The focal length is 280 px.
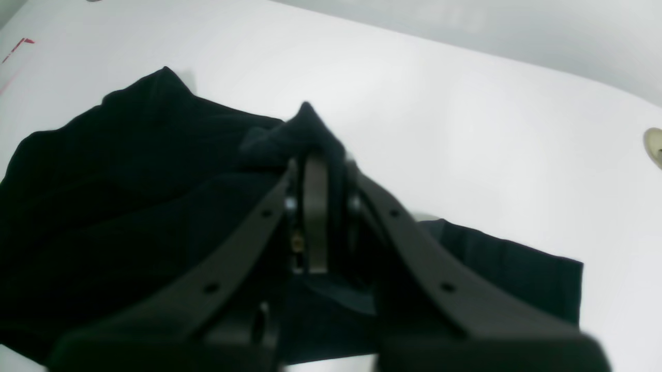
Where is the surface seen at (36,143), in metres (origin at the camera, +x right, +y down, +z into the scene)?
(-0.328, -0.048, 0.310)

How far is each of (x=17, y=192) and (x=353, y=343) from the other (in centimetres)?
36.9

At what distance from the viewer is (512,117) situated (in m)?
0.37

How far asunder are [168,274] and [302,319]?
12.7cm

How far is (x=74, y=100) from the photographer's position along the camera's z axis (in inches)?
15.43

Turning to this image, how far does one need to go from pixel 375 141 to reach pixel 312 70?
149 millimetres

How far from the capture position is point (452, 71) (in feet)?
1.32

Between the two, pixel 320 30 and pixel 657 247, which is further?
pixel 320 30

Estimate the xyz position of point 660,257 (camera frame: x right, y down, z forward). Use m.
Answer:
(0.344, 0.074, 0.289)

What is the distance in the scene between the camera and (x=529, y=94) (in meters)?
0.38

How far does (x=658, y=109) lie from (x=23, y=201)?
0.76 metres

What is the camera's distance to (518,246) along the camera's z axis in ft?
0.85

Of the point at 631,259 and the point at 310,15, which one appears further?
the point at 310,15

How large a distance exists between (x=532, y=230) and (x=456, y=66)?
0.807 feet

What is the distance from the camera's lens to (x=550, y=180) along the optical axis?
0.33 meters

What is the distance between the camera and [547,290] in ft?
0.79

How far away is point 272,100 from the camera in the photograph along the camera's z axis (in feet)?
1.27

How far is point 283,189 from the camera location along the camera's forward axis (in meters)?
0.10

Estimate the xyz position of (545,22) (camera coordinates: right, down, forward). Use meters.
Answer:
(0.293, -0.224, 0.384)

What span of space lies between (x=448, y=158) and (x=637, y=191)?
21.5cm

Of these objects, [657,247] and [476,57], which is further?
[476,57]
